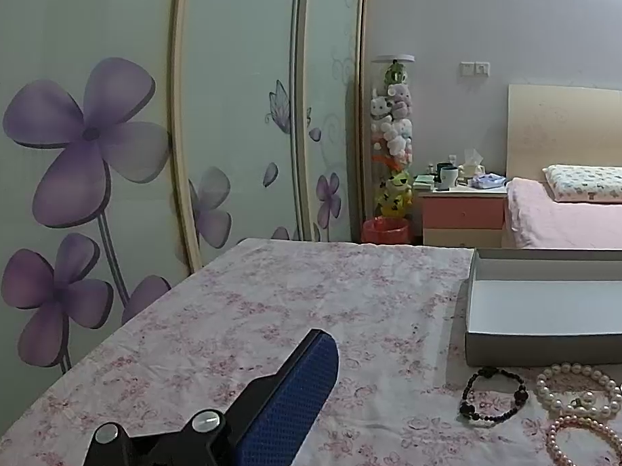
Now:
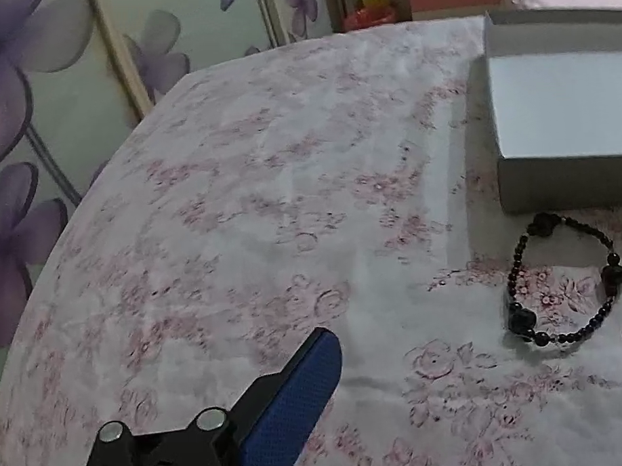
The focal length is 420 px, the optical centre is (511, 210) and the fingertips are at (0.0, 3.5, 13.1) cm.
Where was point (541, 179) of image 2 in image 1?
[489, 346]
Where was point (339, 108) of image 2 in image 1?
[374, 297]
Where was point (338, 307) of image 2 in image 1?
[369, 395]
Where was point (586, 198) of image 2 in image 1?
[514, 360]
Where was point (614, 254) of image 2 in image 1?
[523, 386]
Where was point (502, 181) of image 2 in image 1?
[467, 346]
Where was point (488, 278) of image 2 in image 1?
[453, 393]
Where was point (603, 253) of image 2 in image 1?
[517, 386]
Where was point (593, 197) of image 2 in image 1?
[519, 360]
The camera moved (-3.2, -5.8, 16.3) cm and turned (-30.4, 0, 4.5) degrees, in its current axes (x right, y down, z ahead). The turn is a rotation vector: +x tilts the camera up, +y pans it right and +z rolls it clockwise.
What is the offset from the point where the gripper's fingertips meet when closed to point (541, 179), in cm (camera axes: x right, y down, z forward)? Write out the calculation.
Match in image 1: (489, 346)
Lens distortion: too large to triangulate
Estimated depth ≈ 19.2 cm
Right of the camera = (x − centre x) × depth / focal length = (541 − 511) × 19.2 / 420 = 1.4 cm
Down from the camera = (y − centre y) × depth / focal length = (179 − 210) × 19.2 / 420 = -1.4 cm
From the fingertips = (right, down, depth) − fingertips = (1.4, -1.4, 19.2) − (0.0, 3.5, 13.1) = (1.4, -4.9, 6.1) cm
Between the fingers? no
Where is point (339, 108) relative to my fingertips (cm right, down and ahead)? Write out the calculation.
Match in image 1: (374, 297)
Lens distortion: too large to triangulate
Estimated depth ≈ 29.2 cm
Right of the camera ≈ -13.1 cm
Down from the camera ≈ -7.7 cm
From the fingertips = (right, down, depth) − fingertips = (-13.1, -7.7, 29.2) − (0.0, 3.5, 13.1) = (-13.1, -11.2, 16.1) cm
Between the fingers? no
